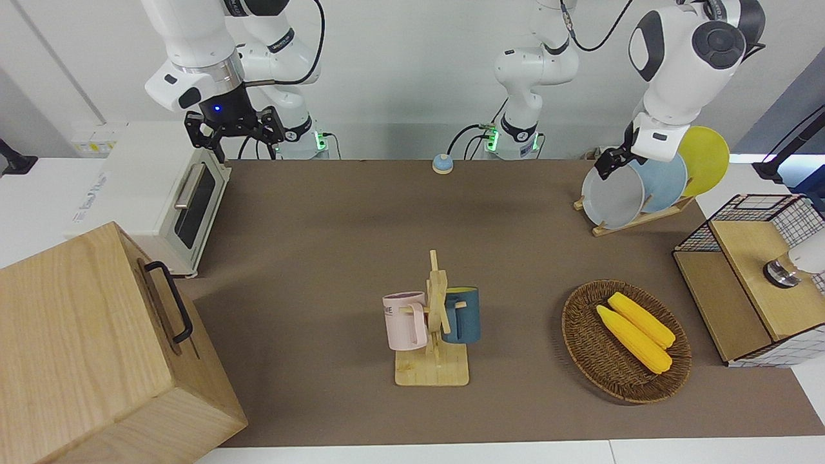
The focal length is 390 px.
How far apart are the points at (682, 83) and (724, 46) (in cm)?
6.1
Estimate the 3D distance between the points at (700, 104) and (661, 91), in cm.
5.6
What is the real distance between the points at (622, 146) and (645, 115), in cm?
10.4
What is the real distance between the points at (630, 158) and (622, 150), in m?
0.026
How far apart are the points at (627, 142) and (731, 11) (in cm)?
23.4
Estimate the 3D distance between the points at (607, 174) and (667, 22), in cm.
30.4
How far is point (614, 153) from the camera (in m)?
0.765
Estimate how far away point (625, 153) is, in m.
0.762
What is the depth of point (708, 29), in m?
0.542
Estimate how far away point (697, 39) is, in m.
0.543
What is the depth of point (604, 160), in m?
0.784
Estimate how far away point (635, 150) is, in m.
0.669
